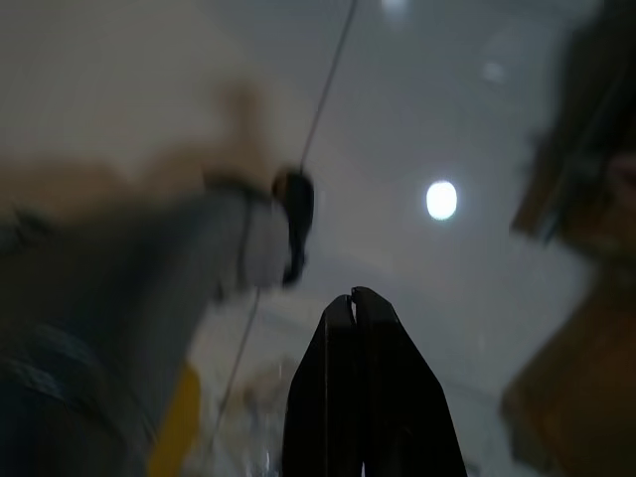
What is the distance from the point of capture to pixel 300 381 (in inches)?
2.89

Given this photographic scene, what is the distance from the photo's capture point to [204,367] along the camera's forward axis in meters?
0.68

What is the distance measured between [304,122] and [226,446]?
57.4cm

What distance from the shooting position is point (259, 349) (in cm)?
67.1

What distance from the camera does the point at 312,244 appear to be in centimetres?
63.2

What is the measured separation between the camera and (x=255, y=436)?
2.319 ft

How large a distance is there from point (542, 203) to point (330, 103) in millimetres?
348

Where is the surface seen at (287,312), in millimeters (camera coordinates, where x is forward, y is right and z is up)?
(655, -50, -128)

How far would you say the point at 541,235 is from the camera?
0.55 metres

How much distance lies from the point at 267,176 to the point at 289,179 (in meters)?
0.04

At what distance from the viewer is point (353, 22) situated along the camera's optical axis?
562mm

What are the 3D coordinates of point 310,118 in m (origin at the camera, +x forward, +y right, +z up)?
(0.596, -0.011, 0.170)

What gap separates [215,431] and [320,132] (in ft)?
1.78

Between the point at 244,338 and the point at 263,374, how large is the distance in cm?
7.0

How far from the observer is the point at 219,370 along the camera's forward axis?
2.236ft

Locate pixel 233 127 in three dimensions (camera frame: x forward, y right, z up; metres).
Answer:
(0.607, -0.129, 0.160)

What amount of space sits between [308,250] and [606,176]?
0.40 meters

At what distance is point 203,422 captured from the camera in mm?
708
